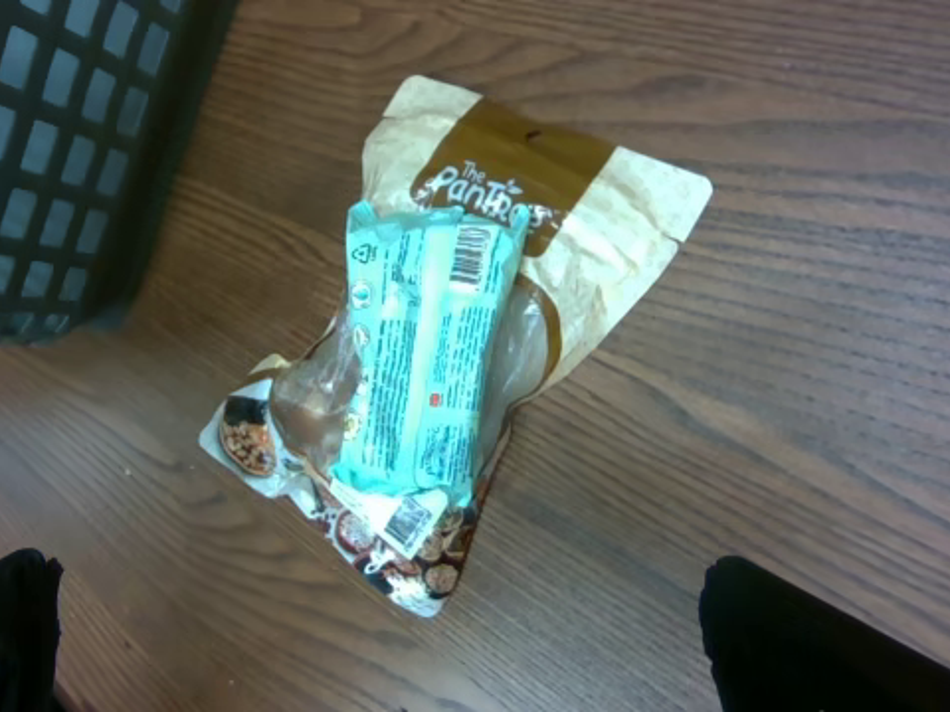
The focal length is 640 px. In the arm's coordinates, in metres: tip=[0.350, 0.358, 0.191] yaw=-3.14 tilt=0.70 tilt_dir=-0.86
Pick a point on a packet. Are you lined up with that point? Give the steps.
Packet: pixel (456, 155)
Going straight down, the gripper lands at: (623, 472)
Offset right in the image ≈ -0.065 m
Offset up in the image ≈ 0.139 m
Image right, in the arm's axes = (cos(yaw), sin(yaw)) = (cos(-3.14), sin(-3.14)) = (-1.000, -0.002)
Image up, in the arm's axes = (-sin(yaw), cos(yaw)) = (0.002, -1.000)
Move = offset right × image right + offset up × image up = -0.065 × (-1.000, -0.002) + 0.139 × (0.002, -1.000) = (0.065, -0.139) m
New position = tip + move = (0.350, 0.358) + (0.065, -0.139) = (0.415, 0.219) m
Distance to move = √(0.065² + (-0.139)²) = 0.153 m
Lined up (within 0.02 m)? 0.153 ≥ 0.02, so no
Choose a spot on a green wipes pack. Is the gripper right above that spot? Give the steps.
Green wipes pack: pixel (434, 258)
Going straight down, the gripper lands at: (623, 472)
Offset right in the image ≈ -0.064 m
Offset up in the image ≈ 0.087 m
Image right, in the arm's axes = (cos(yaw), sin(yaw)) = (cos(-3.14), sin(-3.14)) = (-1.000, -0.002)
Image up, in the arm's axes = (-sin(yaw), cos(yaw)) = (0.002, -1.000)
Move = offset right × image right + offset up × image up = -0.064 × (-1.000, -0.002) + 0.087 × (0.002, -1.000) = (0.064, -0.087) m
New position = tip + move = (0.350, 0.358) + (0.064, -0.087) = (0.414, 0.271) m
Distance to move = √(0.064² + (-0.087)²) = 0.108 m
Lined up (within 0.02 m)? 0.108 ≥ 0.02, so no
